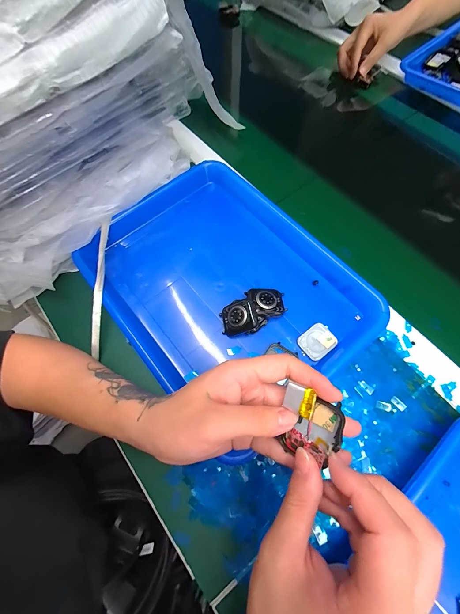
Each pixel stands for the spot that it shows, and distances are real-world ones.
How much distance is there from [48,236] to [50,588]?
0.33 meters

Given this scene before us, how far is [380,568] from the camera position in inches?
4.67

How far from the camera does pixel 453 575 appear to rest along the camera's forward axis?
0.738ft

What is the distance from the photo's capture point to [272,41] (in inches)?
26.00

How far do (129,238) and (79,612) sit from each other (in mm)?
395

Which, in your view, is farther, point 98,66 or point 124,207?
point 124,207

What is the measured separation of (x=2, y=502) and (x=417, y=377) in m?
0.41

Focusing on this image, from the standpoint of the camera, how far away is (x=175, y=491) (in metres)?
0.26

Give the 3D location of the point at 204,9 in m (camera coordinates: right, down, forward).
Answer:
(-0.065, -0.747, 0.661)

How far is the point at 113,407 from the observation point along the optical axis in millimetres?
210

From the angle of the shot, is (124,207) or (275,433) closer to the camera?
(275,433)

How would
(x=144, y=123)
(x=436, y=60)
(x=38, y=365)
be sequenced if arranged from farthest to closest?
(x=436, y=60)
(x=144, y=123)
(x=38, y=365)

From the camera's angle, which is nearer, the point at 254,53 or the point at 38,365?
the point at 38,365

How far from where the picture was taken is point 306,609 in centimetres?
13.0

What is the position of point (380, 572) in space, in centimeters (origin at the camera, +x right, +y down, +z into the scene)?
(6.7, 11.9, 11.8)

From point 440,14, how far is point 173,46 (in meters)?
0.57

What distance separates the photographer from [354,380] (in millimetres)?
292

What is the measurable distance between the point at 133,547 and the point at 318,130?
2.40 meters

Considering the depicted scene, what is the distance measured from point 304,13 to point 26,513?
93.0cm

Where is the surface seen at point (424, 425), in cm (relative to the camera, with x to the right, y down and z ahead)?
(20.3, 12.3, 27.5)

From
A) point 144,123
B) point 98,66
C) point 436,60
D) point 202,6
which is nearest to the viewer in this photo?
point 98,66

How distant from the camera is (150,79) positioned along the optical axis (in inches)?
10.42

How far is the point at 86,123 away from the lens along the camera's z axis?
254mm
